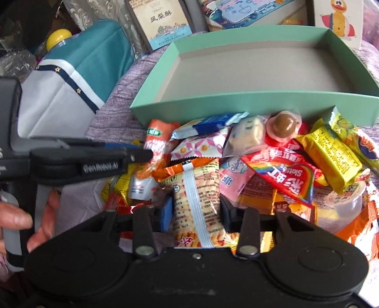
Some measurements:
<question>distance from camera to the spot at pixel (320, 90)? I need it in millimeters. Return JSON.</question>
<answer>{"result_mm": 208}</answer>
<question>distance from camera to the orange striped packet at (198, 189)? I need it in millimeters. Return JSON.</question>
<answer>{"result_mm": 129}</answer>
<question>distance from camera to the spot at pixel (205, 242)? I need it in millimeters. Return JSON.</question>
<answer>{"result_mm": 110}</answer>
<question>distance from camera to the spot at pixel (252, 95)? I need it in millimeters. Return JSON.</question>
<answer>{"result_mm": 186}</answer>
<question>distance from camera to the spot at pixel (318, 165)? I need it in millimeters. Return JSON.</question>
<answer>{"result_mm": 150}</answer>
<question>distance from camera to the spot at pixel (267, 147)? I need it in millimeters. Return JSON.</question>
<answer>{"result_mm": 165}</answer>
